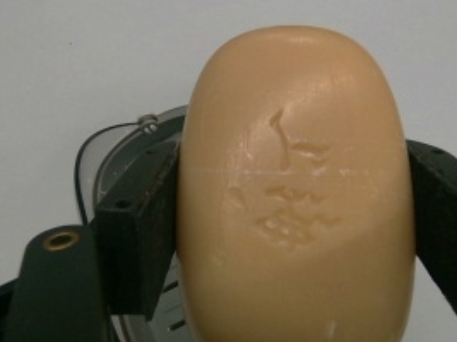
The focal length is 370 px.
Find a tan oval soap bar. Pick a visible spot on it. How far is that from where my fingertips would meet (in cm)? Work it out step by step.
Where the fingertips would meet: pixel (281, 170), depth ≈ 11.4 cm
Tan oval soap bar: pixel (296, 209), depth ≈ 7.0 cm
Ahead = object depth - fingertip depth = 7.0 - 11.4 = -4.4 cm
Right of the fingertips ≈ -0.1 cm
Down from the fingertips ≈ 0.5 cm
Total distance = √(ahead² + right² + down²) = √((-4.4)² + (-0.1)² + 0.5²) = 4.4 cm
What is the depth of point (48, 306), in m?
0.050
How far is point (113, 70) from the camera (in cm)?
27.0
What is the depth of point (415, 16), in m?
0.309
